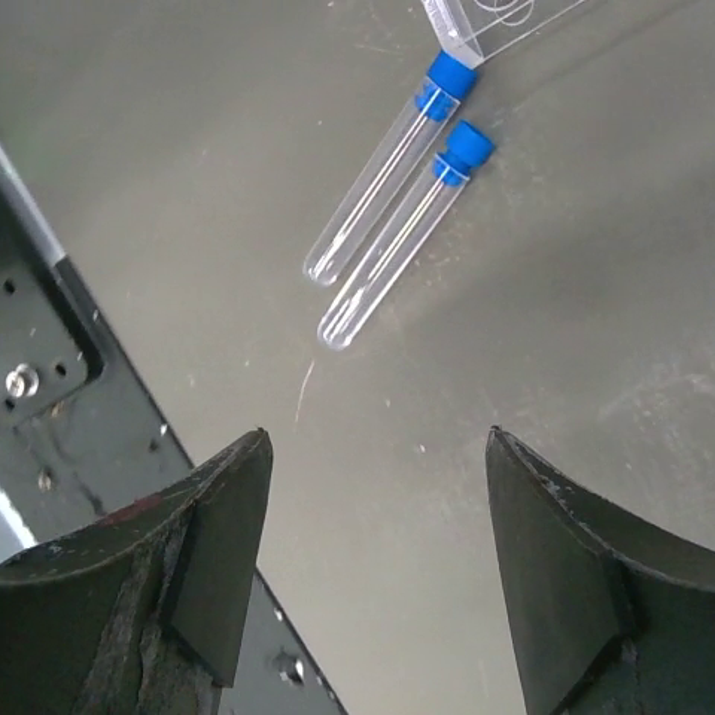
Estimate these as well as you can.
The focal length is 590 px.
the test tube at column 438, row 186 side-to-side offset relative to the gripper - 1.8 cm to the right
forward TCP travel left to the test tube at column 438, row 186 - 8.2 cm
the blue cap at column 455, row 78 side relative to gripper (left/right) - right
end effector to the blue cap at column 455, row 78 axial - 8.9 cm
